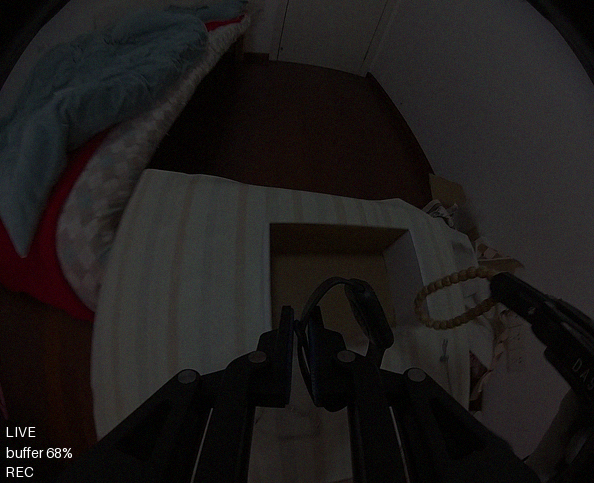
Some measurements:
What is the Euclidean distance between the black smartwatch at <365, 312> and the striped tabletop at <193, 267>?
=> 23.0 centimeters
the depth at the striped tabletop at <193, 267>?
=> 26.5 centimeters
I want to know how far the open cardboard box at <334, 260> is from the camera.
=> 30.5 centimeters
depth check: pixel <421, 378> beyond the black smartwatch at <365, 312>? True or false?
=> false
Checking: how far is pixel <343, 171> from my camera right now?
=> 101.8 centimeters
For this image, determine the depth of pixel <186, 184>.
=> 31.6 centimeters
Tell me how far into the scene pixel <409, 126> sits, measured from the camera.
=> 123.8 centimeters
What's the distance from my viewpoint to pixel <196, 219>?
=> 29.3 centimeters
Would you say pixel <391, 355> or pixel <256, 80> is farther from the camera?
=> pixel <256, 80>
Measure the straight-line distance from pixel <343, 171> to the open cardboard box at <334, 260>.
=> 82.9 centimeters
